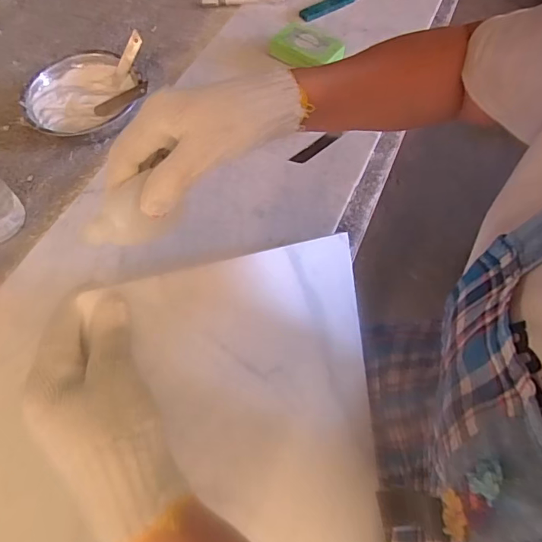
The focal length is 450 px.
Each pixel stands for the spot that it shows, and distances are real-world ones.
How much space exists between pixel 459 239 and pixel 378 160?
977 millimetres

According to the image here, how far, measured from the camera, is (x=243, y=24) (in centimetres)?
68.6

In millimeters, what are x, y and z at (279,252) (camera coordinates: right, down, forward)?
(7, -18, 417)

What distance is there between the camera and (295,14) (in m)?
0.70

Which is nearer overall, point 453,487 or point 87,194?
point 453,487

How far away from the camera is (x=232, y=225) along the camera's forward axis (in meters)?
0.52

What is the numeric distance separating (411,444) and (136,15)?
0.75 metres

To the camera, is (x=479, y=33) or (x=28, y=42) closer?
(x=479, y=33)

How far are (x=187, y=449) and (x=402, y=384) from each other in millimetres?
280

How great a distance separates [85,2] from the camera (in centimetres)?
72.4

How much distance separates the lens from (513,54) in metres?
0.31

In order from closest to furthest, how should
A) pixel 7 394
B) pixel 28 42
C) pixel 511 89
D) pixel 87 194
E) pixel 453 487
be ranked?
pixel 453 487 → pixel 511 89 → pixel 7 394 → pixel 87 194 → pixel 28 42

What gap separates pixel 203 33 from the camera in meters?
0.69

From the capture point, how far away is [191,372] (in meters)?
0.35

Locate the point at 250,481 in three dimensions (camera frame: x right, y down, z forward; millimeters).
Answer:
(-19, 174, 399)

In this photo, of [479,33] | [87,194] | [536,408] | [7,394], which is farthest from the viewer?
[87,194]

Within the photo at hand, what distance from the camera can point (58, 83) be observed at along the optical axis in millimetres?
588

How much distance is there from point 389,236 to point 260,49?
0.93m

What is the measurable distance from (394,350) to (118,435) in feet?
1.24

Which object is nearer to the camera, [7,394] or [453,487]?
[453,487]

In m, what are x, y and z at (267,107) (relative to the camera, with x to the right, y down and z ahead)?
(-0.003, -0.112, 0.296)

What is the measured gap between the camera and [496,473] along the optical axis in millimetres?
219

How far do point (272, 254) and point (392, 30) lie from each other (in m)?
0.53
